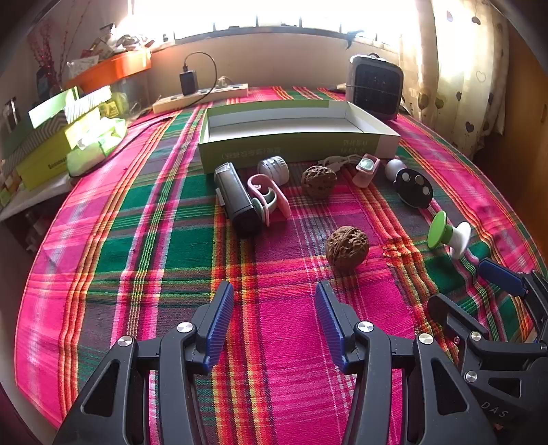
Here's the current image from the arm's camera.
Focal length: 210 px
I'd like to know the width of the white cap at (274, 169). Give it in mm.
28

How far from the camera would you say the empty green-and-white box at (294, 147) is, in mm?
203

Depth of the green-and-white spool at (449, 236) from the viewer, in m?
0.12

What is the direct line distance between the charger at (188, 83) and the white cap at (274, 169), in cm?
45

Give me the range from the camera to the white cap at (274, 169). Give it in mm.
174

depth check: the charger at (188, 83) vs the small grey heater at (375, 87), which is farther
charger

